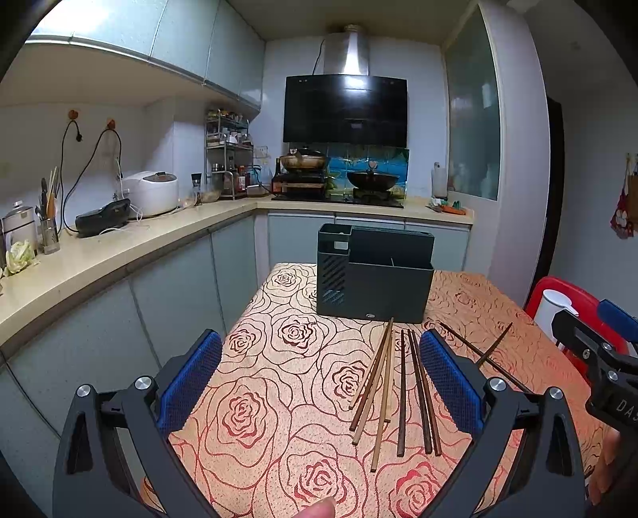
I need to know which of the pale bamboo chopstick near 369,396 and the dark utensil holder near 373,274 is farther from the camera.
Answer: the dark utensil holder
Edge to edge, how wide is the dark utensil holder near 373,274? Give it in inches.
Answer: 8.2 in
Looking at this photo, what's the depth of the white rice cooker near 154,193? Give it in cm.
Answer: 87.4 cm
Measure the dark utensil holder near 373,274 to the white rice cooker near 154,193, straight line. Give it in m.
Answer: 0.992 m
